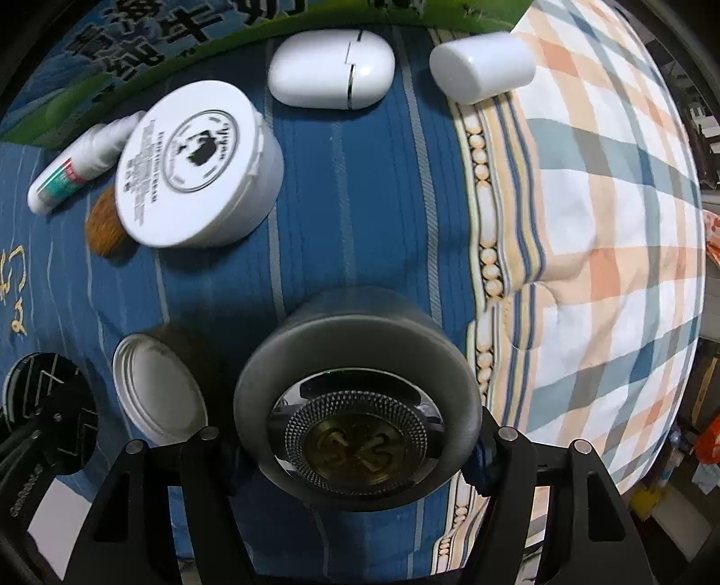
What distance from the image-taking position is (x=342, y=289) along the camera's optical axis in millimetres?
103

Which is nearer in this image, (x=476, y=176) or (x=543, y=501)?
(x=476, y=176)

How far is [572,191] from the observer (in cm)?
10.0

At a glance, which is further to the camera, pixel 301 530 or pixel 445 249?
pixel 301 530

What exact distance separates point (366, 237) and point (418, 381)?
0.204ft

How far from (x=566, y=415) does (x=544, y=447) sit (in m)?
0.086

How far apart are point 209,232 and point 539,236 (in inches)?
5.23

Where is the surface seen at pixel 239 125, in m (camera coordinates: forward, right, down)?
(0.066, -0.036, -0.055)

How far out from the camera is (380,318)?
62mm

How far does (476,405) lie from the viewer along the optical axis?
0.212 ft

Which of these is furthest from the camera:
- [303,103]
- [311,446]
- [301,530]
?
[301,530]

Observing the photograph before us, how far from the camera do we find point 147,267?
0.106 metres

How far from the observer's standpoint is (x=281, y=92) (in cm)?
8.6

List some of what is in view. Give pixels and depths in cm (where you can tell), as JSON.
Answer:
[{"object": "closed white oval case", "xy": [331, 68], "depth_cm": 7.9}, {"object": "closed white jar", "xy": [198, 167], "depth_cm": 6.8}, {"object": "checked quilt", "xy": [599, 216]}, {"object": "dark grey round tin", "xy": [356, 360], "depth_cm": 6.3}, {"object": "white cylindrical bottle", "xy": [482, 68]}]

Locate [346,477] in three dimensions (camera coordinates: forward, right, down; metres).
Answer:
(0.068, -0.003, 0.049)

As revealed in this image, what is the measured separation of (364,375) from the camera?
0.204 feet

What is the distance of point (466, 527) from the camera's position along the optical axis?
13.4 cm

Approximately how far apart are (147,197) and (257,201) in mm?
40
